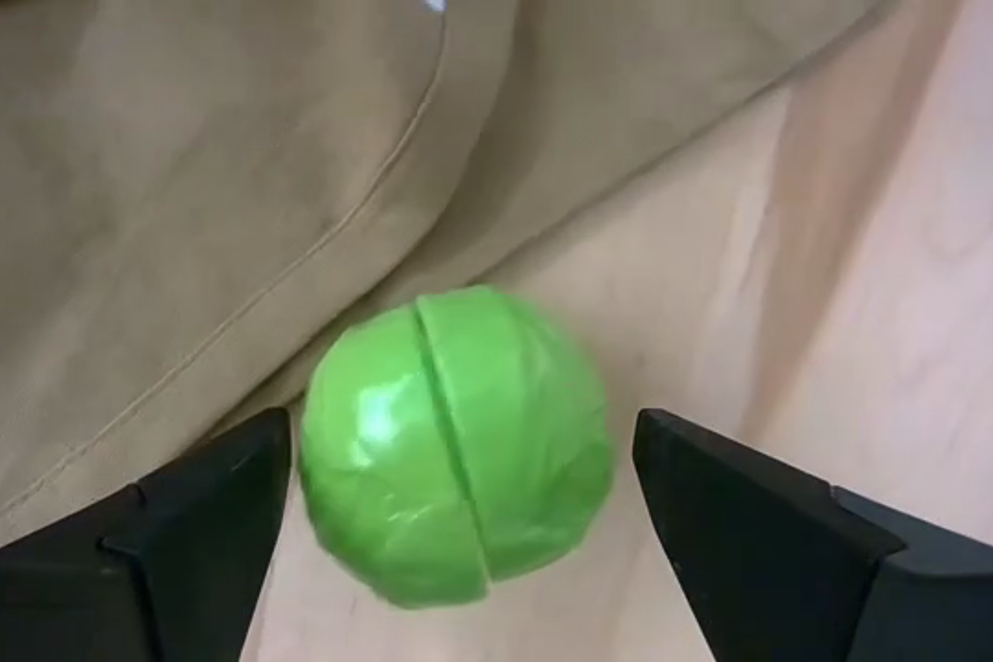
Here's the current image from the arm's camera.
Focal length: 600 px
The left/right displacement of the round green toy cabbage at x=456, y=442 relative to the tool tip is 0.2in left.
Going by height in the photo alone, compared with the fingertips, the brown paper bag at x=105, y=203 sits higher.
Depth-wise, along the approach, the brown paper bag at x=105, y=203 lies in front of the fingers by 0.5in.
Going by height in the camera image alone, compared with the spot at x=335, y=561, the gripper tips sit higher.
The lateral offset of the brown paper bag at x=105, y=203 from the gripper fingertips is 2.6in left.
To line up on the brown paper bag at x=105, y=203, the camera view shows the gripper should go up.
